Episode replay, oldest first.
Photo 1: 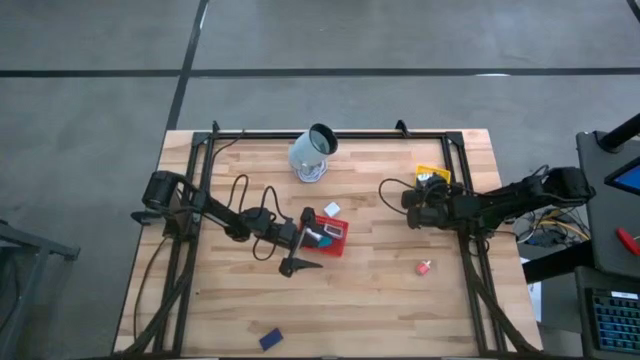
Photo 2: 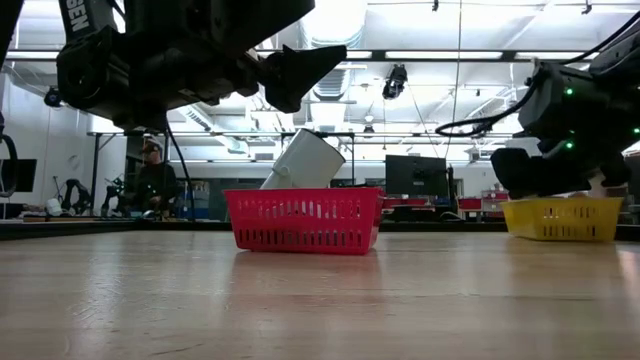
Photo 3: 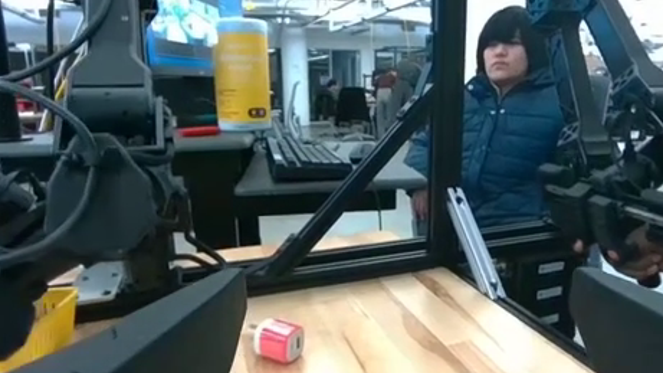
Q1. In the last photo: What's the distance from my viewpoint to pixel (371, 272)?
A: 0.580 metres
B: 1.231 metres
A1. A

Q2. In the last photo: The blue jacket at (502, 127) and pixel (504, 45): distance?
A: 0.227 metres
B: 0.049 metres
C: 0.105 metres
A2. A

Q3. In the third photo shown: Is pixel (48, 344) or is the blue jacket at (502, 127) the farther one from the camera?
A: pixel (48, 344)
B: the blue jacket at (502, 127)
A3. B

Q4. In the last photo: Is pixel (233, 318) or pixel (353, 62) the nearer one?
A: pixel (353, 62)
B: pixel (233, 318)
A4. B

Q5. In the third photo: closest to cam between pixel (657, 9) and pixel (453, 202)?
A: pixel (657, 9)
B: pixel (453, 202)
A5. B

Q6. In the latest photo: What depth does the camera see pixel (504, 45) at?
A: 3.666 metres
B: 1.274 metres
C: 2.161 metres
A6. B

